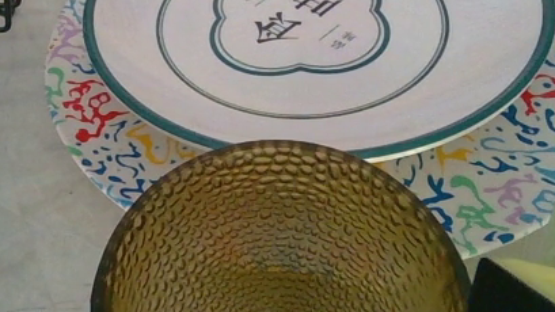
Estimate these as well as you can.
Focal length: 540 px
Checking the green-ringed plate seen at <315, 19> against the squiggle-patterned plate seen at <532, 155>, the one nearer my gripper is the squiggle-patterned plate.
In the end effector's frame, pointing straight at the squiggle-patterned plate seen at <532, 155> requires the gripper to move down.
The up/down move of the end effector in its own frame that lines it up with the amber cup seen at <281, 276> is 4 cm down.
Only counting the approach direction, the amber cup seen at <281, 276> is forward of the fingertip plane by 4 cm.
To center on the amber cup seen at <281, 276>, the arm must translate right.
